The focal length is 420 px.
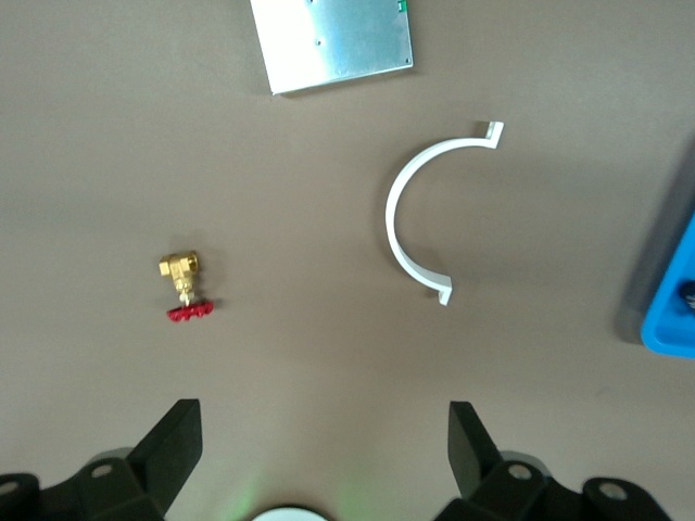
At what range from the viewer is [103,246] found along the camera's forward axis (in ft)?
1.567

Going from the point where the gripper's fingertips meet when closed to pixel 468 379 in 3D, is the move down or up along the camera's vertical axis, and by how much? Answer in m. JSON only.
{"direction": "down", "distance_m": 0.085}

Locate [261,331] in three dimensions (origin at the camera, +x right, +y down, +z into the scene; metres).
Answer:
(-0.110, 0.082, 0.517)

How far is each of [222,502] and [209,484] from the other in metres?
0.038

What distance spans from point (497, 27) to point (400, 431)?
491mm

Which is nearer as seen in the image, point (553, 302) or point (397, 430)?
point (553, 302)

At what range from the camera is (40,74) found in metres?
0.412

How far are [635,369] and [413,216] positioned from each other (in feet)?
1.175

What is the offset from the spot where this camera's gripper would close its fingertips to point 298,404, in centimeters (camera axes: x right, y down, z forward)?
(-6.0, 12.2, 39.3)

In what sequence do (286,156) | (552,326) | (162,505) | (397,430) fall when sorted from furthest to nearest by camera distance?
(397,430) > (552,326) > (286,156) > (162,505)

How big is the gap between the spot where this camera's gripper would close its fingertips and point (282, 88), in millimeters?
315

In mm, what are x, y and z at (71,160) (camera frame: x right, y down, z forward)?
(-297, -111, 442)

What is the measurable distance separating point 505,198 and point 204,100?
32.9cm

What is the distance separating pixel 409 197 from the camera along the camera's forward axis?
45.5cm

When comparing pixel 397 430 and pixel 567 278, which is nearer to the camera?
pixel 567 278

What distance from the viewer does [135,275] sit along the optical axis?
49.0 cm

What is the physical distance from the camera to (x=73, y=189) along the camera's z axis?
1.488 feet

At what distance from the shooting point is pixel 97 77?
413mm

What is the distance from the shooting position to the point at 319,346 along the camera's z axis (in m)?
0.524

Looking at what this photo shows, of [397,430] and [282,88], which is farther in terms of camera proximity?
[397,430]

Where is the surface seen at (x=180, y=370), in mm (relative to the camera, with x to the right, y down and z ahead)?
(-219, 136, 539)

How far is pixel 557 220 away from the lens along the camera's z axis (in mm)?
463

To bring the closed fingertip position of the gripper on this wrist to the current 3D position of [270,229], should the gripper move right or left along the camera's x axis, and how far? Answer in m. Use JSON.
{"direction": "left", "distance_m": 0.079}

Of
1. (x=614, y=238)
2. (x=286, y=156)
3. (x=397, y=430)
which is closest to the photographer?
(x=286, y=156)

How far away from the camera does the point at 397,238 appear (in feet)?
1.549

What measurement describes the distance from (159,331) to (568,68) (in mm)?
538

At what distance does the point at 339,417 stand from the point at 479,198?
0.336 metres
